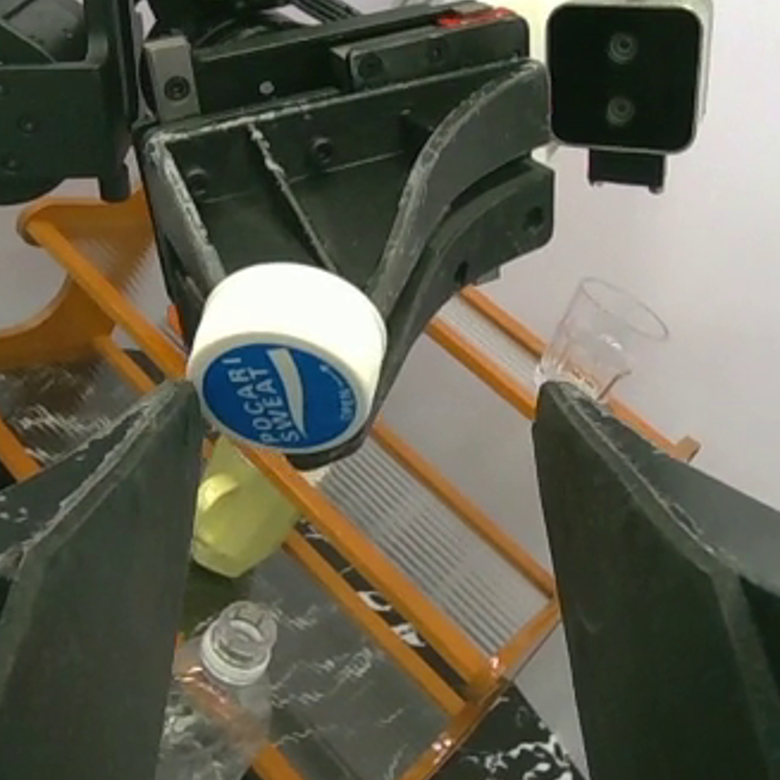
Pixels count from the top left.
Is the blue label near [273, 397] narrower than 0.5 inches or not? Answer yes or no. No.
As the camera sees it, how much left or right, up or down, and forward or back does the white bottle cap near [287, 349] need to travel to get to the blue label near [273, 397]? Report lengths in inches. Left 0.1 inches, down 0.3 inches and forward 0.2 inches.
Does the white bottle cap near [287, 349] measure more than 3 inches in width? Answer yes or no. No.
